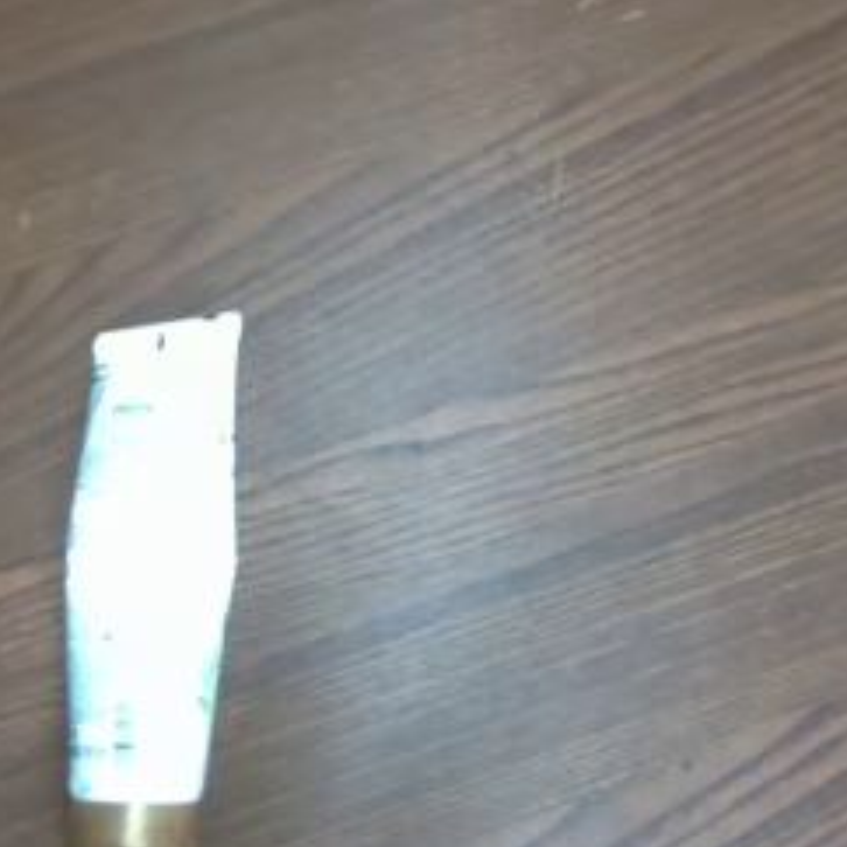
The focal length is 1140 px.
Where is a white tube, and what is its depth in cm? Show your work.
Location: (155, 488)
Endpoints: (67, 595), (228, 597)
Size in the image = √((228 - 67)² + (597 - 595)²) = 161 px
Real size ≈ 6.2 cm
Depth = focal length · real size / size in the image = 1140 · 6.2 / 161 = 43.9 cm
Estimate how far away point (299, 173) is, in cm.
52.2
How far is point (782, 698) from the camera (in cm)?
45.6
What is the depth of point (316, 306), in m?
0.504
